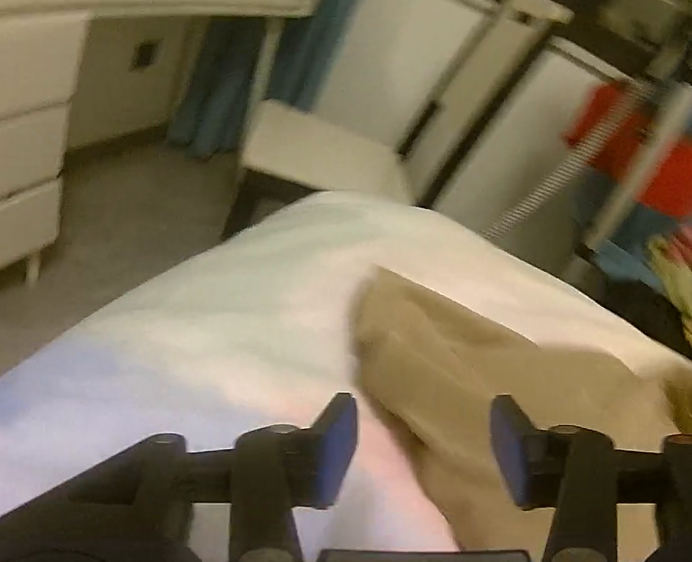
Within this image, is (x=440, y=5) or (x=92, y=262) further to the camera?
(x=440, y=5)

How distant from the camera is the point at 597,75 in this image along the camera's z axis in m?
1.435

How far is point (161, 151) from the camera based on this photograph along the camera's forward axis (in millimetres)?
1945

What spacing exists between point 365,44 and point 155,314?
173.5cm

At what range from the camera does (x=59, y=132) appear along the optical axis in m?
1.058

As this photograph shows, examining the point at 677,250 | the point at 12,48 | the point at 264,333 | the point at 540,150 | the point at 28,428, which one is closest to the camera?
the point at 28,428

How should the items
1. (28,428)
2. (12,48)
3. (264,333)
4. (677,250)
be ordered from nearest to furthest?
(28,428) → (264,333) → (12,48) → (677,250)

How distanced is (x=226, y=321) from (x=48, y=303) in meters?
1.067

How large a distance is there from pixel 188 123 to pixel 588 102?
4.996 feet

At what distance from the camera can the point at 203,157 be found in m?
2.033

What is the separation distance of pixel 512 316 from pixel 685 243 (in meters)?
1.022

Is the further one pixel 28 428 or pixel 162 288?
pixel 162 288

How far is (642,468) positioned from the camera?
0.080 metres

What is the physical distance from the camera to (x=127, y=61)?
164.4cm

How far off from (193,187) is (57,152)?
75.9 cm

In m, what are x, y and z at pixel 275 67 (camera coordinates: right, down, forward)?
(-0.286, -0.798, 1.909)

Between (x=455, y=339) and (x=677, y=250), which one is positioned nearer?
(x=455, y=339)

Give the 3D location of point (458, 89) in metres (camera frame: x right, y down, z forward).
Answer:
(0.274, -0.487, 1.277)

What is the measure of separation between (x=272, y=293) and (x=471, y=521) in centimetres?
21.0

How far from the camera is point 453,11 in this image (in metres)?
1.642

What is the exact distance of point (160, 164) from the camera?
6.159ft

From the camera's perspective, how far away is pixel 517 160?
1.639 meters

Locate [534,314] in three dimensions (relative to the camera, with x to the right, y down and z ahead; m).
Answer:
(0.179, 0.033, 0.491)
